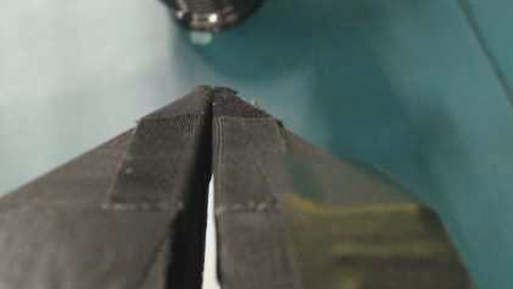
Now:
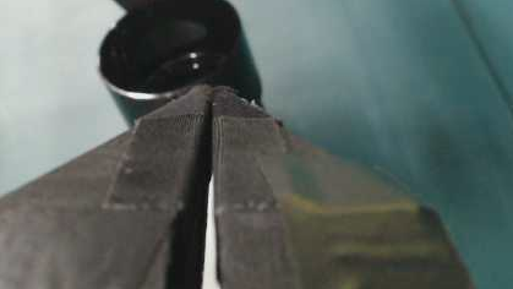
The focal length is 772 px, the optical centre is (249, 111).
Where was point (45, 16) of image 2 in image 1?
[45, 2]
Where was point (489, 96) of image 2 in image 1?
[489, 85]
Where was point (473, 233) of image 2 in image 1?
[472, 224]
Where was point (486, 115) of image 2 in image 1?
[487, 105]
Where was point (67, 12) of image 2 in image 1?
out of view
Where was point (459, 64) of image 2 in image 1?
[460, 52]
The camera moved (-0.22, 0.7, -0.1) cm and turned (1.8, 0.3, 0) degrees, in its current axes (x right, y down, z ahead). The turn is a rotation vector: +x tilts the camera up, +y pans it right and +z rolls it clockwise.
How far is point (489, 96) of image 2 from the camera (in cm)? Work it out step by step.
Match in image 1: (489, 85)
Lens distortion: small
Without the rotation = (489, 85) rotated by (-1.8, -0.3, 0) degrees = (484, 109)
Parallax in y = 109 − 96 = 13 px
Pixels from centre = 109 − 111 = -2 px
Depth = (focal length × move down − pixels from centre × move ahead) ÷ parallax = (772 × 0.7 − (-2) × (-0.1)) ÷ 13 = (540.4 − 0.2) ÷ 13 = 540.2 ÷ 13 = 41.6 cm
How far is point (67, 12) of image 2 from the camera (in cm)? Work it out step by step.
Match in image 1: out of view, so can't triangulate
Depth ≈ 52.9 cm
